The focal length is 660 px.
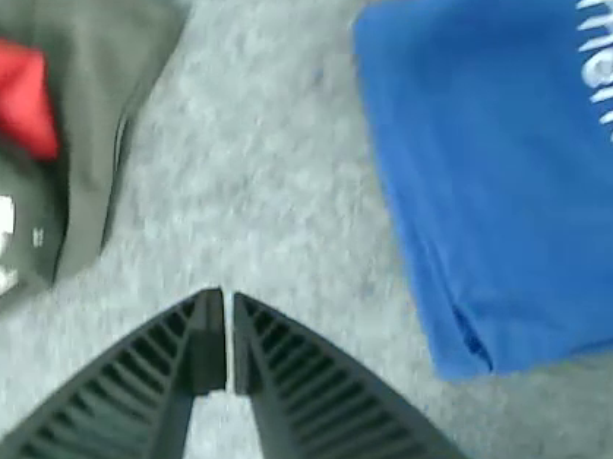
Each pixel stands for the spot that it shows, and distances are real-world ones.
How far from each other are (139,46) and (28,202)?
7.1cm

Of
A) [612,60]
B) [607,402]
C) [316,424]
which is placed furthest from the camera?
[607,402]

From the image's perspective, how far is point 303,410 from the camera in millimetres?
99

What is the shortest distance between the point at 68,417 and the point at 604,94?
21.7cm

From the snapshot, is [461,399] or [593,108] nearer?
[593,108]

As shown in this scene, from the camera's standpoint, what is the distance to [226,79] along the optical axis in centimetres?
25.7

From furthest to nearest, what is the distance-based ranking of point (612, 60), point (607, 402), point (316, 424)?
point (607, 402) > point (612, 60) > point (316, 424)

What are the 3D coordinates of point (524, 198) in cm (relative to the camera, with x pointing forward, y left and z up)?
(24.3, -7.8, 1.1)

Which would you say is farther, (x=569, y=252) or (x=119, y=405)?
(x=569, y=252)

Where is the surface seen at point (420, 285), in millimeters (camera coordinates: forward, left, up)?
(248, -42, -21)

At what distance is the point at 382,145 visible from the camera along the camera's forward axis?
0.247 metres

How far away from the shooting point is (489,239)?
0.242 meters

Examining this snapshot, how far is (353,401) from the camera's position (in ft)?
0.327

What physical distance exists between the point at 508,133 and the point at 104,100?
150 mm

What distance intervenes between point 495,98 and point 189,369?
0.170 meters

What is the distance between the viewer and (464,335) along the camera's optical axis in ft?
0.805

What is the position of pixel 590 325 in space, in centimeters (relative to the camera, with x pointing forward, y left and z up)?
(24.2, -9.9, -3.3)

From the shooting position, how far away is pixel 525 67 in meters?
0.240

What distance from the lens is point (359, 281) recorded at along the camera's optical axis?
26.3cm

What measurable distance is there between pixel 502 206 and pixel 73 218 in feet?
0.531

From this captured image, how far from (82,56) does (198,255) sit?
0.090 meters

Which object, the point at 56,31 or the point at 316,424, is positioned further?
the point at 56,31

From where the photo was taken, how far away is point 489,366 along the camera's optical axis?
24.3 cm
